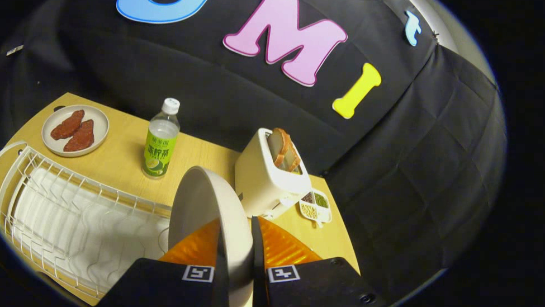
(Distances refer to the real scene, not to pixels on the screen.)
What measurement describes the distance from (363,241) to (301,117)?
0.855 metres

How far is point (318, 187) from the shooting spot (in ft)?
2.233

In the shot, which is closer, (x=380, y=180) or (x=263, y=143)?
(x=263, y=143)

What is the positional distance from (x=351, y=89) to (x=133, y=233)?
83.8 centimetres

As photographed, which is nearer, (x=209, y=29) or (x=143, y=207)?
(x=143, y=207)

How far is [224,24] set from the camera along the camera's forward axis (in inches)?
14.03

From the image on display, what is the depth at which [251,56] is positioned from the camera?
45.0 cm

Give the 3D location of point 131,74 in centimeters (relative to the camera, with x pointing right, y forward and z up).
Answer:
(-39.3, 35.7, 26.1)

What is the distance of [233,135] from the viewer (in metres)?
0.632

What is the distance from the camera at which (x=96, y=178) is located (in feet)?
0.759

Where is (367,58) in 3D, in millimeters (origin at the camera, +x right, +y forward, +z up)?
(400, 565, 416)

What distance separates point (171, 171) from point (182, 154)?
0.251ft

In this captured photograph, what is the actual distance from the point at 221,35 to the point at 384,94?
0.777 metres

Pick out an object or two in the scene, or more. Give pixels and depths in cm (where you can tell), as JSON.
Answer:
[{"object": "white wire dish rack", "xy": [65, 212]}, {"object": "bottle", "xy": [160, 142], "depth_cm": 27.0}, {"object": "toaster", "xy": [266, 179], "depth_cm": 33.8}, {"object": "small divided dish", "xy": [315, 205], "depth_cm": 55.7}, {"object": "wooden tabletop", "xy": [121, 156], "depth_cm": 30.8}, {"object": "plate", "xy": [208, 206]}]

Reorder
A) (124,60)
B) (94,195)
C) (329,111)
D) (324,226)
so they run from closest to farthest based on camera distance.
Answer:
1. (94,195)
2. (124,60)
3. (324,226)
4. (329,111)

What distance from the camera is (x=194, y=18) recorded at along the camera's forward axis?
31.4 centimetres

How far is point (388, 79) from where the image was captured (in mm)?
671

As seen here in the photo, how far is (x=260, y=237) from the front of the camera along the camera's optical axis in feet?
0.354
